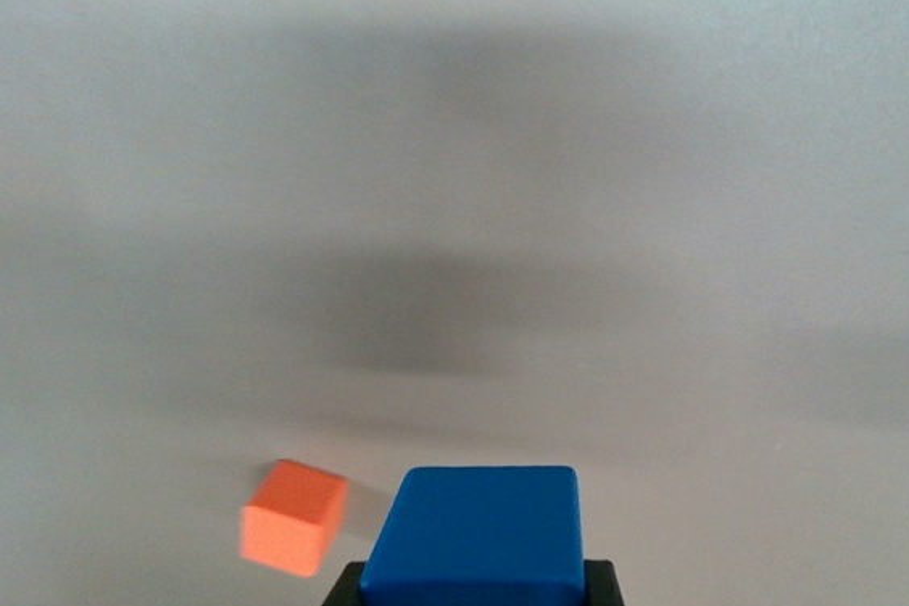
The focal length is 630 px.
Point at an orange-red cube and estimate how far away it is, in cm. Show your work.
Position in the image: (294, 519)
Edge pixels: (276, 569), (308, 466)
Size in pixels = sqrt((308 - 276)^2 + (569 - 466)^2) = 108 px
Real size: about 7.0 cm
Distance from the camera = focal length * real size / size in pixels = 630 * 7.0 / 108 = 40.8 cm
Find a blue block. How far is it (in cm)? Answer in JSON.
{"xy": [476, 589], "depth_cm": 13.2}
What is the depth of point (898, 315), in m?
0.32
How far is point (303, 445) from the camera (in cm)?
42.4
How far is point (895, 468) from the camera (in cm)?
35.9
